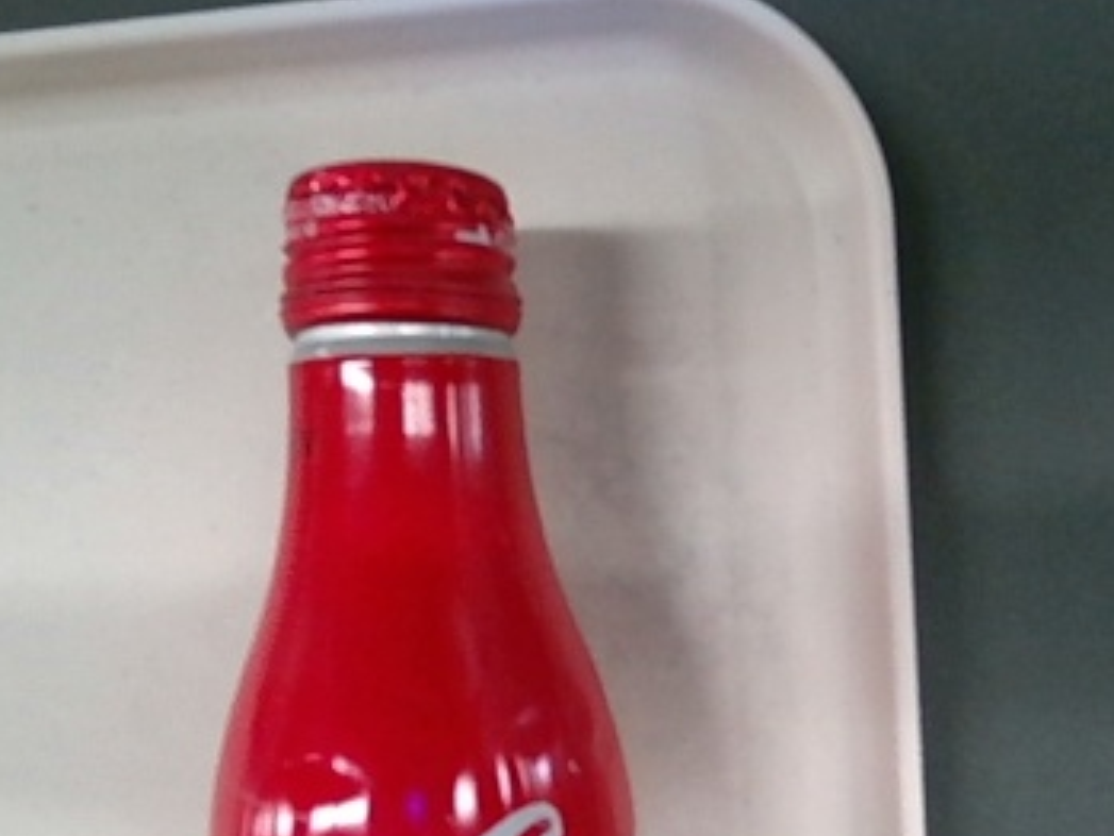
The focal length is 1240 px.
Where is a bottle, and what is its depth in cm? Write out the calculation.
Pixel: (422, 802)
Opposite edges: (222, 766), (617, 746)
Apparent span = √((617 - 222)² + (766 - 746)²) = 396 px
Real span ≈ 4.5 cm
Depth = focal length × real span / apparent span = 1240 × 4.5 / 396 = 14.1 cm
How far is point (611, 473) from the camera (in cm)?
17.7
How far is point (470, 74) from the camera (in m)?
0.17
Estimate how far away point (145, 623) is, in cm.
18.3
